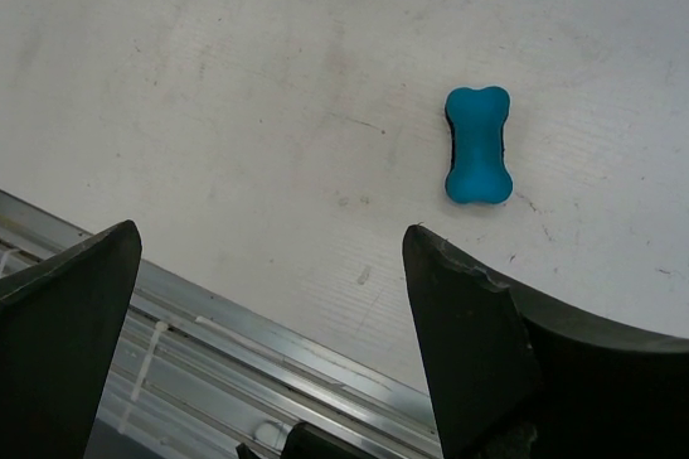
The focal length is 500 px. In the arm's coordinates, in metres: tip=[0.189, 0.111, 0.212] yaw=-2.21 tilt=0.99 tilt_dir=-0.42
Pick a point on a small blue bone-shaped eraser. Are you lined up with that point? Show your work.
Small blue bone-shaped eraser: pixel (476, 114)
Spot straight below the gripper: (371, 220)
Gap right in the image ≈ 0.068 m
Gap up in the image ≈ 0.067 m
Image right, in the arm's axes = (cos(yaw), sin(yaw)) = (cos(-2.21), sin(-2.21)) = (-0.597, -0.803)
Image up, in the arm's axes = (-sin(yaw), cos(yaw)) = (0.803, -0.597)
Move = gap right × image right + gap up × image up = 0.068 × (-0.597, -0.803) + 0.067 × (0.803, -0.597) = (0.013, -0.095) m
Goal = tip + move = (0.189, 0.111) + (0.013, -0.095) = (0.202, 0.016) m
Distance to move = √(0.013² + (-0.095)²) = 0.096 m
Lined up (within 0.02 m)? 0.096 ≥ 0.02, so no
